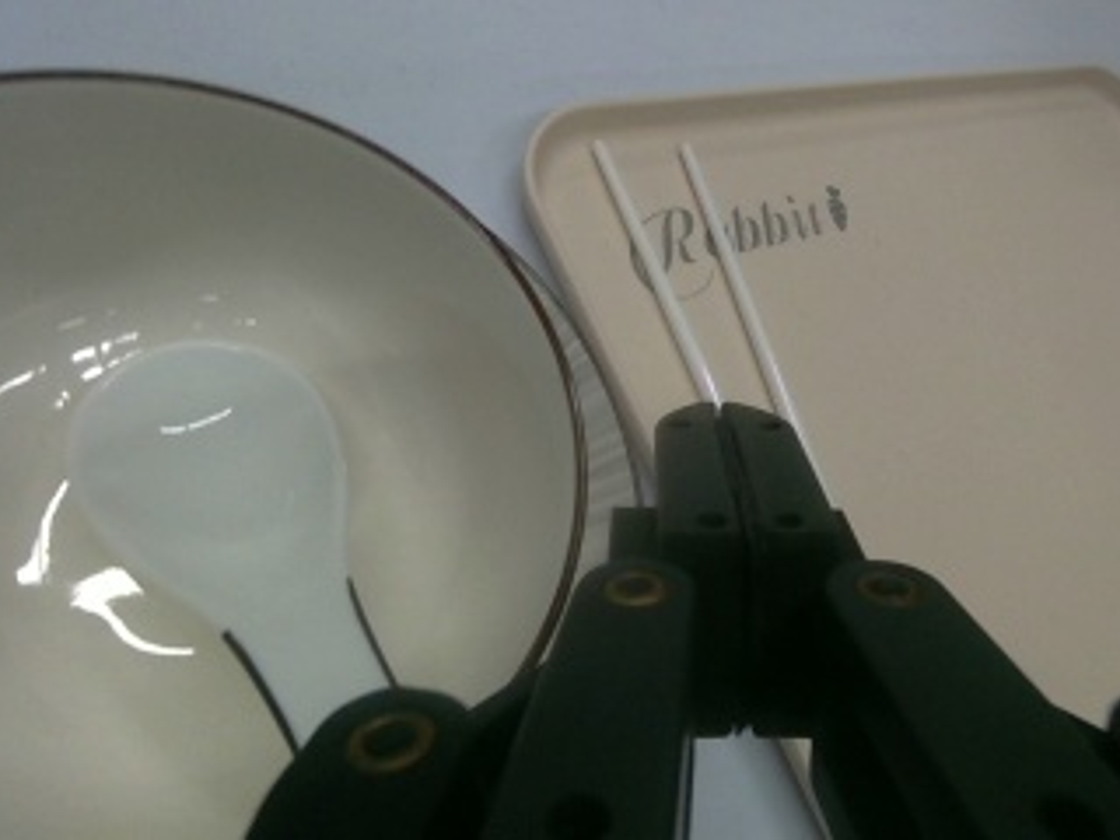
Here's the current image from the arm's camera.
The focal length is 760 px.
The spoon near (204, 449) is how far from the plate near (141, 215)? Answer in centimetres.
4.8
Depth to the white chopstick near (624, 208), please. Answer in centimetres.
23.8
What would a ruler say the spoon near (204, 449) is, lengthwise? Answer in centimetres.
7.4
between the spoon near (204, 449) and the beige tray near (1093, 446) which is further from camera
beige tray
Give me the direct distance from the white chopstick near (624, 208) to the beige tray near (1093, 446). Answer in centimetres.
20.5
